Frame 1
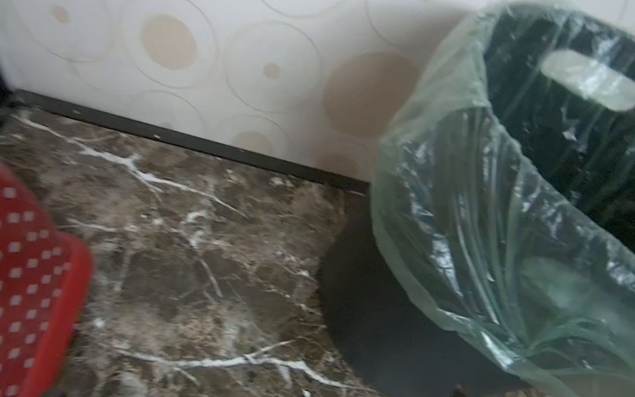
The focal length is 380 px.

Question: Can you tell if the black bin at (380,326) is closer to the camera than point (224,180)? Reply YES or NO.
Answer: YES

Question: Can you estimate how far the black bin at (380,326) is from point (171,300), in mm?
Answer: roughly 183 mm

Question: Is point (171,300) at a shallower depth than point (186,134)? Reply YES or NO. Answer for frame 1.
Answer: YES

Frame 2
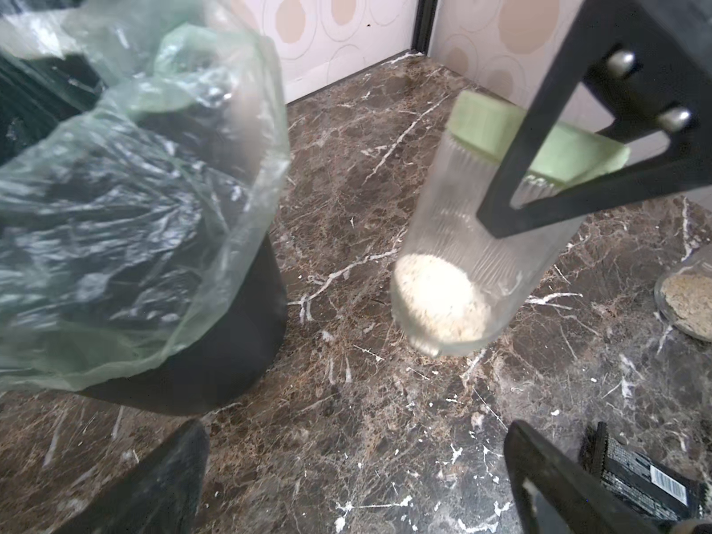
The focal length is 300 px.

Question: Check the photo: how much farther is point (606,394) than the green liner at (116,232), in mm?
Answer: roughly 207 mm

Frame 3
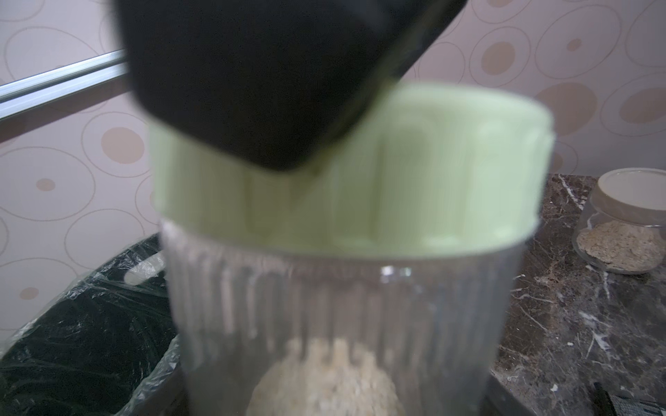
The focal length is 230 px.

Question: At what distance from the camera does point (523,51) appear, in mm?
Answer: roughly 455 mm

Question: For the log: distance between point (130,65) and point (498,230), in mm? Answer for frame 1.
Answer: roughly 385 mm

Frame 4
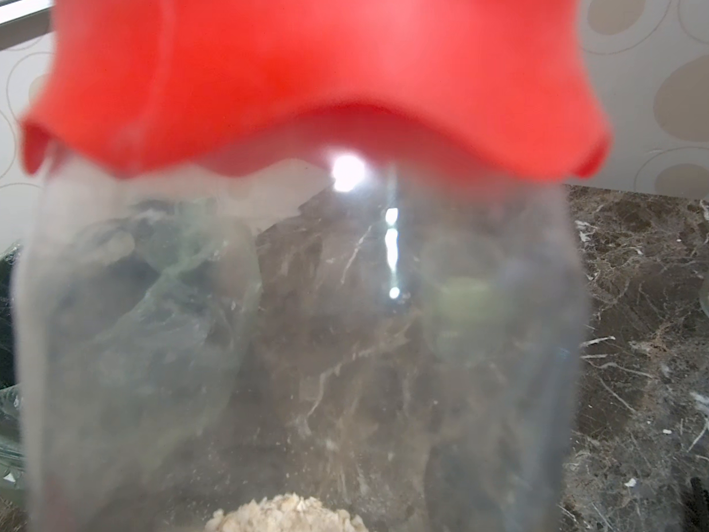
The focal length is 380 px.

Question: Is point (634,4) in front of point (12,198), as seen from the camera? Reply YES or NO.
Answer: NO

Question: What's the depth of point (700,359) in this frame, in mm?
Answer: roughly 419 mm

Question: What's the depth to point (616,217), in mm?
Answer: roughly 583 mm

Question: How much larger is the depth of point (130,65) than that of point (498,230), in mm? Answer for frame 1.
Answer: roughly 210 mm

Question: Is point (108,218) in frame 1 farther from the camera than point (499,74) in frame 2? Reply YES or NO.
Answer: NO

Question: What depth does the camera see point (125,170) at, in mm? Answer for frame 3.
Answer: roughly 419 mm

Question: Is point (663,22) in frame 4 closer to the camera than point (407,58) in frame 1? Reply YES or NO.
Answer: NO

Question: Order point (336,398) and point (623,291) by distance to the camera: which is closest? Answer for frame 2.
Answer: point (336,398)

